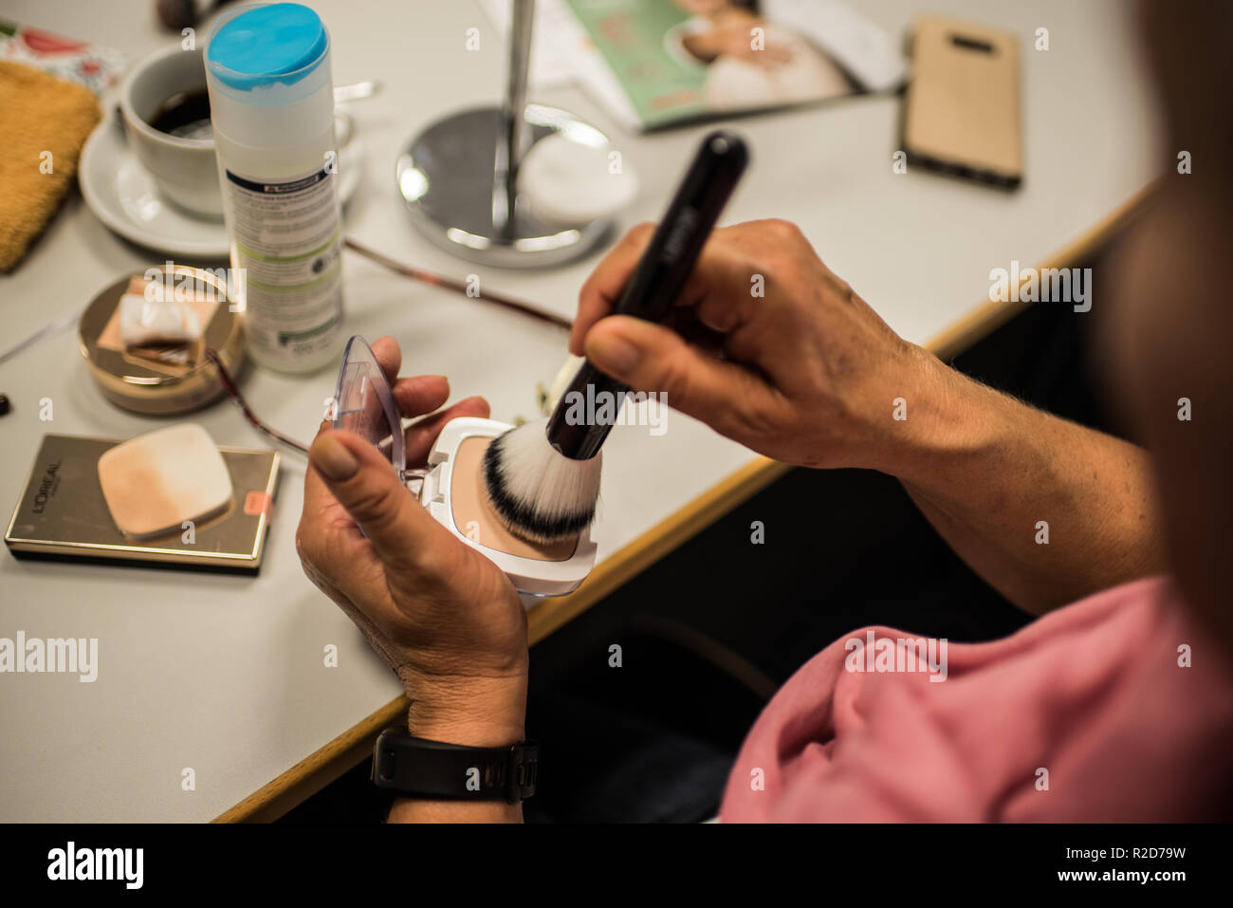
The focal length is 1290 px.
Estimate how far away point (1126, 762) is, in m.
0.448
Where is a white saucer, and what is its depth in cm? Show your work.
Position in the image: (152, 210)
Opposite edges: (82, 193), (344, 202)
Apparent size = sqrt((344 - 82)^2 + (202 - 193)^2) = 262 px
Real size ≈ 13.5 cm
Distance = focal length * real size / apparent size = 1290 * 13.5 / 262 = 66.5 cm
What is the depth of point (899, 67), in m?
0.811
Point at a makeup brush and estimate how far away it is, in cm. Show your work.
Position in the image: (565, 442)
Opposite edges: (513, 530), (735, 138)
Apparent size = sqrt((735 - 513)^2 + (530 - 138)^2) = 450 px
Real size ≈ 17.4 cm
Distance = focal length * real size / apparent size = 1290 * 17.4 / 450 = 49.9 cm
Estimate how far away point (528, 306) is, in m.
0.664
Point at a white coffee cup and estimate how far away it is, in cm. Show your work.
Position in the image: (163, 148)
Opposite edges: (151, 56), (195, 213)
Apparent size = sqrt((195 - 151)^2 + (213 - 56)^2) = 163 px
Real size ≈ 7.9 cm
Distance = focal length * real size / apparent size = 1290 * 7.9 / 163 = 62.5 cm
